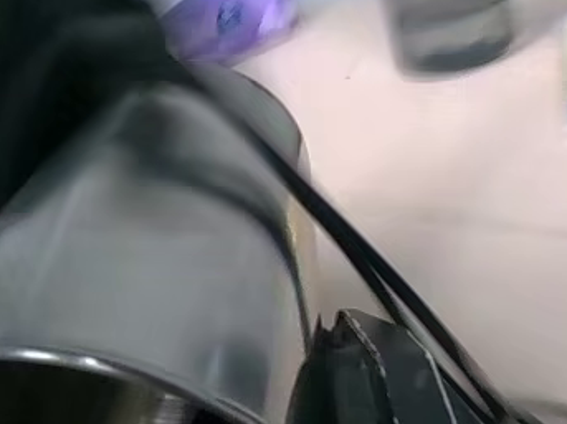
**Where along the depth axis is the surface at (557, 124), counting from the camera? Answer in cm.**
It's about 35.0 cm away.

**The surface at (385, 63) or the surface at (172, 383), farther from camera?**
It's the surface at (385, 63).

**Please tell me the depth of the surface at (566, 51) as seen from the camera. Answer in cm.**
43.4 cm, roughly.

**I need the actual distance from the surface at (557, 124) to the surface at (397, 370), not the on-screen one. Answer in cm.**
Best guess: 31.2 cm.

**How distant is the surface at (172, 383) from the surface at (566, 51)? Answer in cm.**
43.7 cm or so.

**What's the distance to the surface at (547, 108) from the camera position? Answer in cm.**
The depth is 36.8 cm.

